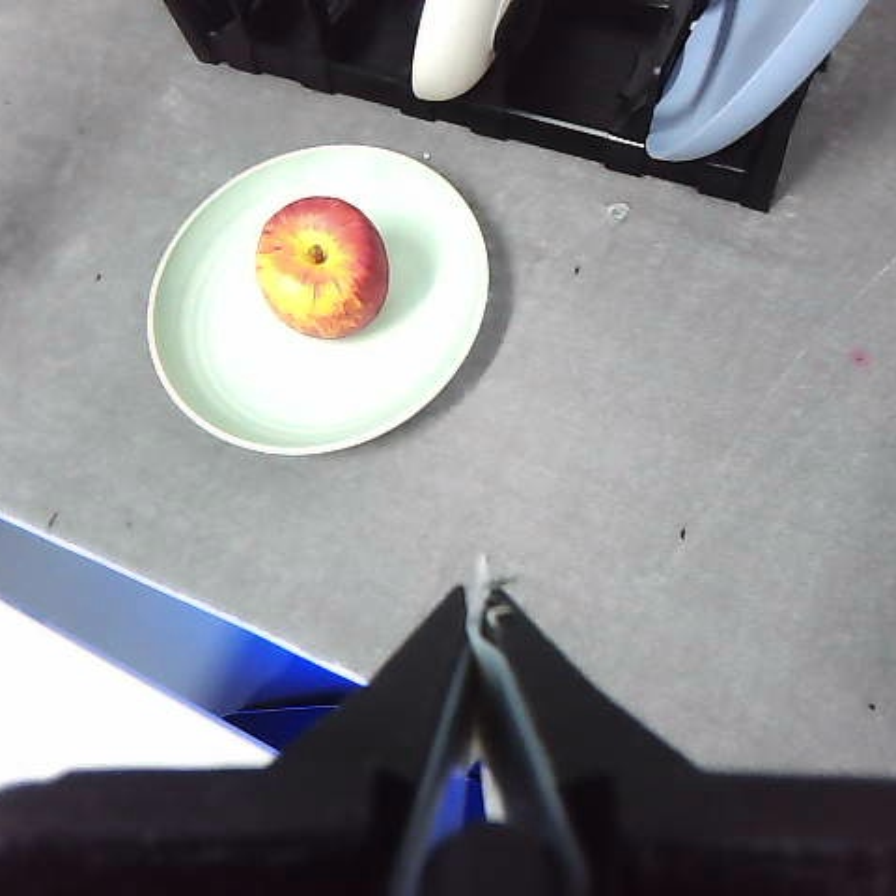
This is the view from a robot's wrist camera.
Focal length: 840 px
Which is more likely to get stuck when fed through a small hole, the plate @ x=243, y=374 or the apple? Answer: the plate
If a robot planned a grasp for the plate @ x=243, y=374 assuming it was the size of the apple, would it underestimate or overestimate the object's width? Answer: underestimate
